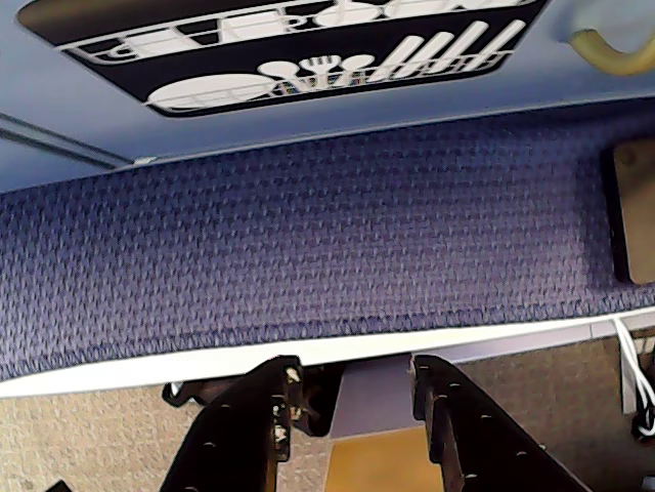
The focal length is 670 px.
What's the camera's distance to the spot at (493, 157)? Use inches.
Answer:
11.5
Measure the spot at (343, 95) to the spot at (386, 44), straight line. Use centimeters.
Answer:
4.5
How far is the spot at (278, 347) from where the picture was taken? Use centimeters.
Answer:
30.7
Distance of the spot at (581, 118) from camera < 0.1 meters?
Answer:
no
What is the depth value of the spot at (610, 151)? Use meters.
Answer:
0.290
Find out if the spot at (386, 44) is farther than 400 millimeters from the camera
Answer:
no
